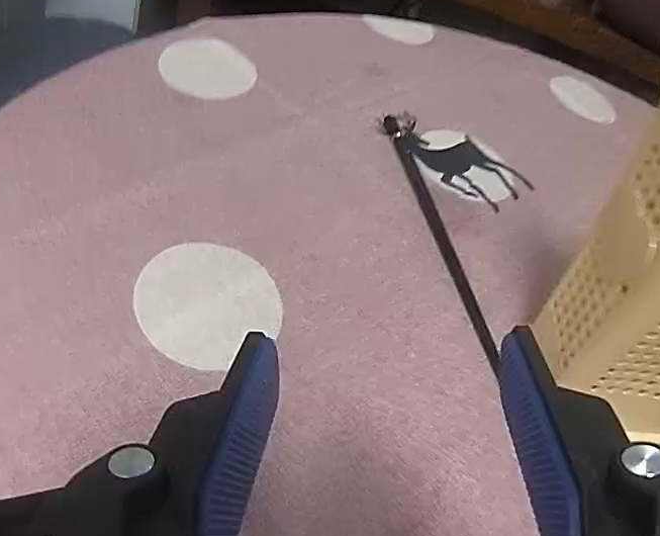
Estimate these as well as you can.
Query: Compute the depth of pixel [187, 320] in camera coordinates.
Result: Maybe 268 millimeters.
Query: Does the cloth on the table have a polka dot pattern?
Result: Yes, it has large pale dots on a pink background.
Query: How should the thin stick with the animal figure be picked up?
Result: Grip it gently by the straight shaft and avoid squeezing the figure's thin legs, which could bend or snap.
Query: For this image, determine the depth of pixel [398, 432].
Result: About 257 millimeters from the camera.
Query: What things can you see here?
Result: I can see a thin dark stick with an animal-shaped figure, a yellowish perforated plastic container, a dotted pink tablecloth and the two gripper fingers.
